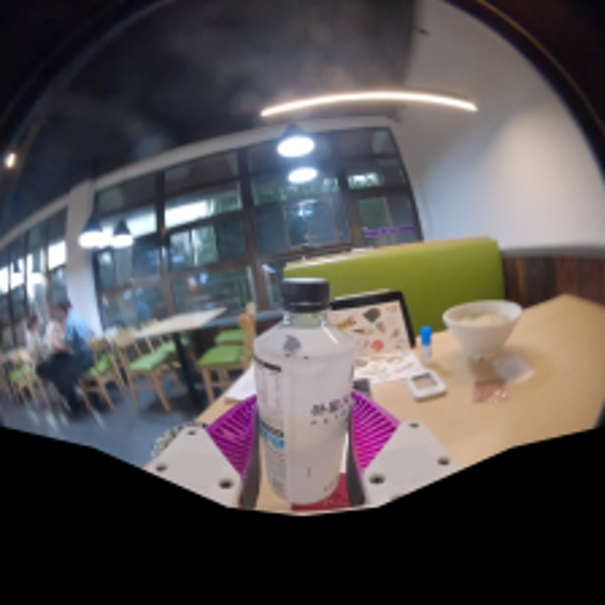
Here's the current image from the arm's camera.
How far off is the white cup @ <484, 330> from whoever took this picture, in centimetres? 34.7 cm
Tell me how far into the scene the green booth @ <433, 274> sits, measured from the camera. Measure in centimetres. 108.2 cm
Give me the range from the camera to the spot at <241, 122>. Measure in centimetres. 231.1 cm
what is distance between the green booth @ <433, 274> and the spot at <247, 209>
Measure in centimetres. 248.0 cm
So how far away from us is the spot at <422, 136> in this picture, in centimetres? 180.0 cm
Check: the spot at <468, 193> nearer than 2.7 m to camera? yes
